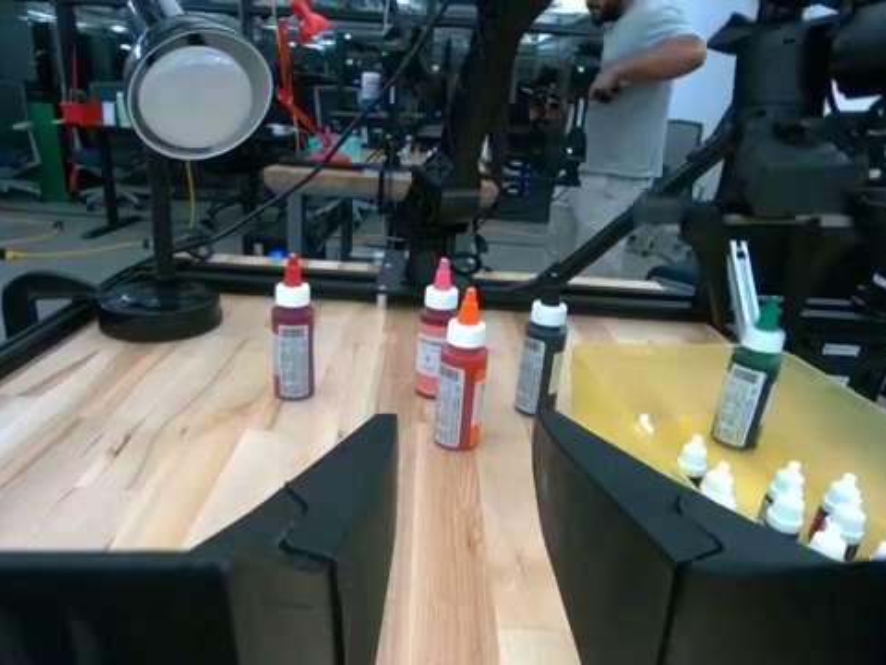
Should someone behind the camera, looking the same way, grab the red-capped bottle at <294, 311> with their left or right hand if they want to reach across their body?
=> right
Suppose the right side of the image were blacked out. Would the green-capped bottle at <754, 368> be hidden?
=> yes
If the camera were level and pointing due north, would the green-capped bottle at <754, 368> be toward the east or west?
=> east
